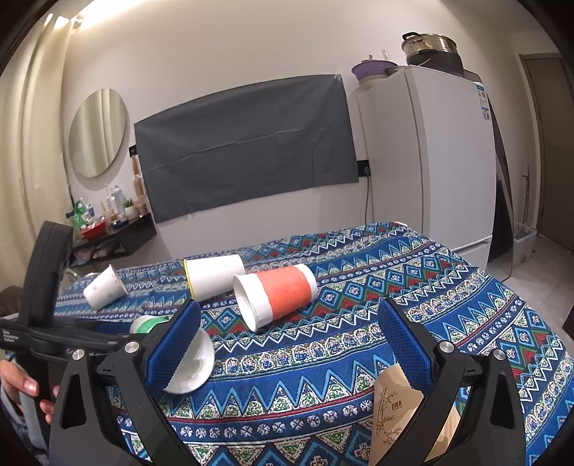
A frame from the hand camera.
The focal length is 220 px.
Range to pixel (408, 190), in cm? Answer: 75.3 cm
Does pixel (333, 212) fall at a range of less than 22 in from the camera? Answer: no
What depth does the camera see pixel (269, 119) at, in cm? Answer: 96.2 cm
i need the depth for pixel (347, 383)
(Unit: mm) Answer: 163 mm
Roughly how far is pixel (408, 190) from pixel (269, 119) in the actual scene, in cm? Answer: 71.2 cm
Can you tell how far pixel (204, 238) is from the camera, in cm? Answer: 114.8 cm
